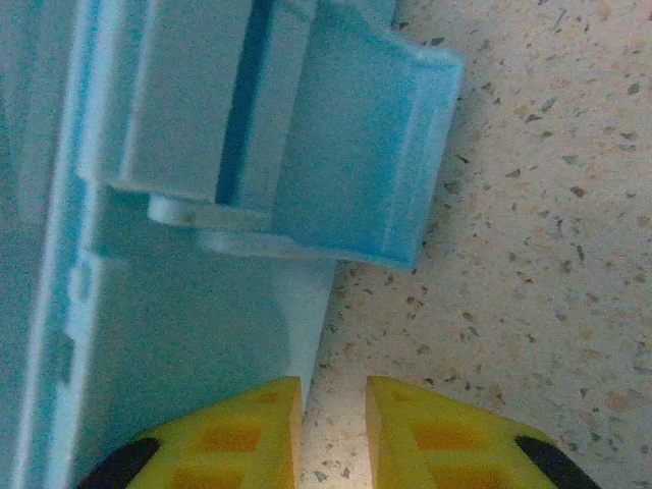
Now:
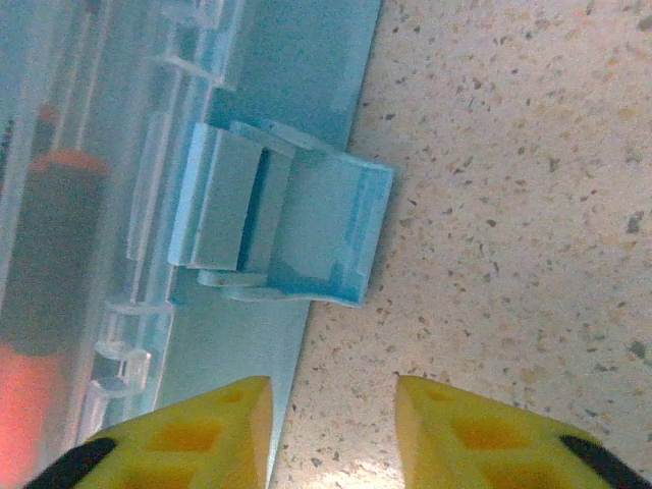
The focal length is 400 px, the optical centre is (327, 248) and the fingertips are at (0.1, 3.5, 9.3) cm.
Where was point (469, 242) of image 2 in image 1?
[542, 217]
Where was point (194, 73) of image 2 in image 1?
out of view
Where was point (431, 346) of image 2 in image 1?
[479, 351]
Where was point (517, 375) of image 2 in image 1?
[600, 399]
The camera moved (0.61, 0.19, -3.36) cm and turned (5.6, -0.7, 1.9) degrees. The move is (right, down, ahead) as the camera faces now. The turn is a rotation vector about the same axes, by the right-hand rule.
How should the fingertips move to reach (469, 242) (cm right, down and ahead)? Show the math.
Match in image 1: (542, 217)
Lens distortion: small
With the camera's turn undone = (542, 217) rotated by (-5.6, 0.7, -1.9) degrees = (547, 249)
Disparity in x = 547 - 469 = 78 px
Pixels from centre = 547 - 327 = 220 px
Depth = (focal length × move right - pixels from centre × move ahead) / disparity = (400 × 0.61 - 220 × (-3.36)) / 78 = (244 - (-739.2)) / 78 = 983.2 / 78 = 12.6 cm
Right of the camera = (x - centre x) × depth / focal length = (469 - 327) × 12.6 / 400 = 4.5 cm
Down from the camera = (y - centre y) × depth / focal length = (242 - 248) × 12.6 / 400 = -0.2 cm
From the fingertips = (right, down, depth) - fingertips = (4.5, -0.2, 12.6) - (0.1, 3.5, 9.3) = (4.4, -3.7, 3.3) cm
If I closed now, would that point be between the fingertips? no
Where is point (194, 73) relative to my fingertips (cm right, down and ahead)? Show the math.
Match in image 1: out of view, so can't triangulate
Depth by eye ≈ 9.7 cm
Right of the camera = (x - centre x) × depth / focal length = (194 - 327) × 9.7 / 400 = -3.2 cm
Down from the camera = (y - centre y) × depth / focal length = (73 - 248) × 9.7 / 400 = -4.2 cm
From the fingertips = (right, down, depth) - fingertips = (-3.2, -4.2, 9.7) - (0.1, 3.5, 9.3) = (-3.3, -7.7, 0.4) cm
If I closed now, would that point be between the fingertips? no
